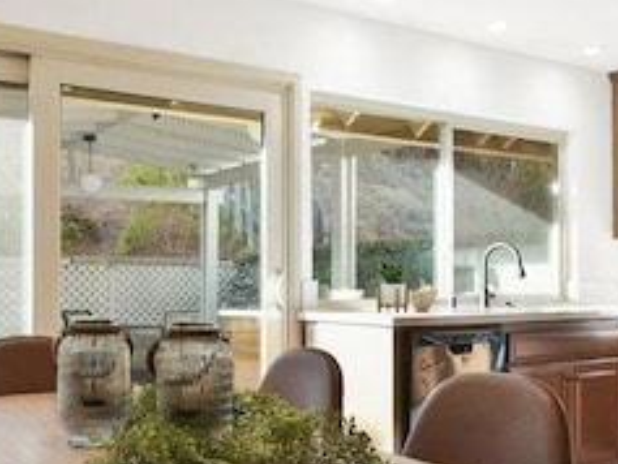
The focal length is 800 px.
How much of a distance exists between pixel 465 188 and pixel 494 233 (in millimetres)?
350

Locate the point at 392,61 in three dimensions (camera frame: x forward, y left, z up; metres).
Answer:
(4.27, -0.41, 0.87)

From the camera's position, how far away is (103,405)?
1.48 meters

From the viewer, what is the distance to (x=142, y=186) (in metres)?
3.44

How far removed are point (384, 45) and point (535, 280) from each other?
1779 millimetres

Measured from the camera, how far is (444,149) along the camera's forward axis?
465cm

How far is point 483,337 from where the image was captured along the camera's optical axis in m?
3.68

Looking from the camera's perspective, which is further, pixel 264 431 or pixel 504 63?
pixel 504 63

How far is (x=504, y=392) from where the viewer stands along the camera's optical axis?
159 cm

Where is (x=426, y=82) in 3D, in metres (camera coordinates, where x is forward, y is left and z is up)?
(4.43, -0.60, 0.79)

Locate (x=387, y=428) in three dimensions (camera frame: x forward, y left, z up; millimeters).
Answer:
(3363, -317, -833)

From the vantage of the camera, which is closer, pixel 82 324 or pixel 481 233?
pixel 82 324

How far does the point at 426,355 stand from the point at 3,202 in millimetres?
1871

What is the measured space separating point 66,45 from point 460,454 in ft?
7.61

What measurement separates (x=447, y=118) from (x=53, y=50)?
2300 mm

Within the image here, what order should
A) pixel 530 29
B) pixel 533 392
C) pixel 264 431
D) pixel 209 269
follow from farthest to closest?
pixel 530 29, pixel 209 269, pixel 533 392, pixel 264 431

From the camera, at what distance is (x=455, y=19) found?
423 cm

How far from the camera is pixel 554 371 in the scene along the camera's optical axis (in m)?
3.98

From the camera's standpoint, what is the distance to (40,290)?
3.03 metres

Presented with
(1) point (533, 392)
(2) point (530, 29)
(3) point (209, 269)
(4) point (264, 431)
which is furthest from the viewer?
(2) point (530, 29)

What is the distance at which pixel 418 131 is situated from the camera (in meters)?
4.58

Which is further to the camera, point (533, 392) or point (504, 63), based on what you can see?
point (504, 63)

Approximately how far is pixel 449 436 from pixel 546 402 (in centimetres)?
20
